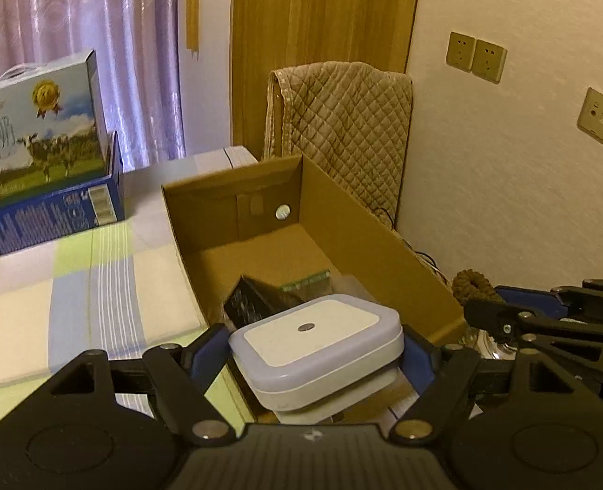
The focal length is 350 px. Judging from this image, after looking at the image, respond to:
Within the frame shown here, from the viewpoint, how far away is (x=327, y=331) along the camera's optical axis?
12.5 centimetres

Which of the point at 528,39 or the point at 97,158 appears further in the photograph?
the point at 528,39

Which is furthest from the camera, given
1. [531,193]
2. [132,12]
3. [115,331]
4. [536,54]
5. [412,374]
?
[132,12]

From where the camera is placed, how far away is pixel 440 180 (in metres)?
0.89

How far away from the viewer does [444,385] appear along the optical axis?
0.246 feet

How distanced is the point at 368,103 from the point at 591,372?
840 mm

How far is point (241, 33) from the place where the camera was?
24.79 inches

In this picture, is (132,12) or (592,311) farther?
(132,12)

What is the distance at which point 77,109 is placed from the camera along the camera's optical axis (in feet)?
1.36

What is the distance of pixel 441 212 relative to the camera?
36.18 inches

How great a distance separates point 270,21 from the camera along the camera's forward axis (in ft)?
2.09

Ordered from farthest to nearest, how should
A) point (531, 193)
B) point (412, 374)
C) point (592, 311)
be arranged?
point (531, 193) > point (592, 311) > point (412, 374)

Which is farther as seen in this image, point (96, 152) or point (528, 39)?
point (528, 39)

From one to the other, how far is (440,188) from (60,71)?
2.993 ft

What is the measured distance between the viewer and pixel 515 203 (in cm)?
69.5

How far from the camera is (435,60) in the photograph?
77.0 centimetres

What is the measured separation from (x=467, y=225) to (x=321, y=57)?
22.35 inches

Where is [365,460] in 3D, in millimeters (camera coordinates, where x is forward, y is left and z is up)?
(52, -11, -38)

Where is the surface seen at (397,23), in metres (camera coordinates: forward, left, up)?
(0.761, -0.248, 0.589)

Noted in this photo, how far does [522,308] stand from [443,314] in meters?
0.16

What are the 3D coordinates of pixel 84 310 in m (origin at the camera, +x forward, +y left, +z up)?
(0.415, 0.306, -0.092)

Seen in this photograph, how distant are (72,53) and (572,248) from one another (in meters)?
1.79

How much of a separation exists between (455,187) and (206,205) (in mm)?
670
